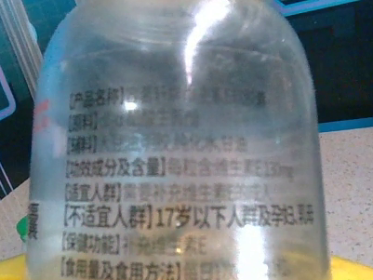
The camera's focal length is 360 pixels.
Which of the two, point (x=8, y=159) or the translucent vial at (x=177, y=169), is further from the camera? Point (x=8, y=159).
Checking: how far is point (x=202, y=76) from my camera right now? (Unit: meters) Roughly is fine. Around 0.05 metres.
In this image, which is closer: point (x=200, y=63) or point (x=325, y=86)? Point (x=200, y=63).
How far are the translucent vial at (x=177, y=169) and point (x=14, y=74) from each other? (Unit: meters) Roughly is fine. Around 0.82 metres.
